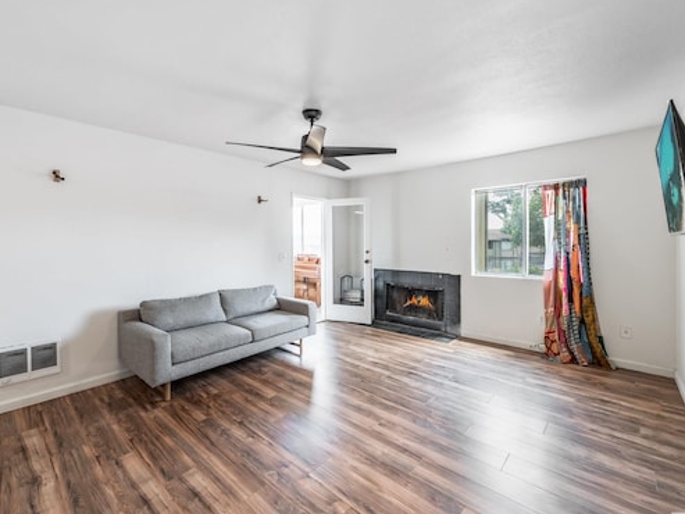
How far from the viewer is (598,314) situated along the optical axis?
3.89m

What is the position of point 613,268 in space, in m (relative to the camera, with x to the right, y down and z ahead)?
(2.81, 0.11, 3.80)

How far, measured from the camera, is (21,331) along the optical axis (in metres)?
2.73

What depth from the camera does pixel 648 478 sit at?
211 centimetres

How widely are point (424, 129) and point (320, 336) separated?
3.00m

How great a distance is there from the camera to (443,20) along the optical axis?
5.56 feet

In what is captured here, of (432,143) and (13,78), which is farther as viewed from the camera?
(432,143)

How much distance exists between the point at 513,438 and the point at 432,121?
2579mm

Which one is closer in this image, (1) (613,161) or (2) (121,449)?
(2) (121,449)

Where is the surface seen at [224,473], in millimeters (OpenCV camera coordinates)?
(-703, 1269, 2052)

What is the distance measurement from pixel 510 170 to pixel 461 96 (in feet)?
7.03

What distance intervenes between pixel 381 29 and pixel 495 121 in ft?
6.04

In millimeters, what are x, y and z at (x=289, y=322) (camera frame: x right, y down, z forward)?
(-614, 743, 3934)

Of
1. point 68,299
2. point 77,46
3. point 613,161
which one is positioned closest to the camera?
point 77,46

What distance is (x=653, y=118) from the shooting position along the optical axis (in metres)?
3.26

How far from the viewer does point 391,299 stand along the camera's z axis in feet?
18.5

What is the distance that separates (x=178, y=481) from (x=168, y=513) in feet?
0.77

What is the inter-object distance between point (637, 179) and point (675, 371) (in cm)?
186

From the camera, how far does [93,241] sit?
311 centimetres

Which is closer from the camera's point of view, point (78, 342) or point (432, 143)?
point (78, 342)

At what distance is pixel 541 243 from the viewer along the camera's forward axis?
4.34m

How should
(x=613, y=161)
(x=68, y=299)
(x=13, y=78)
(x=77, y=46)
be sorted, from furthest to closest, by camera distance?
(x=613, y=161)
(x=68, y=299)
(x=13, y=78)
(x=77, y=46)

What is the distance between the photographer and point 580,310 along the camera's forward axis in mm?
3889
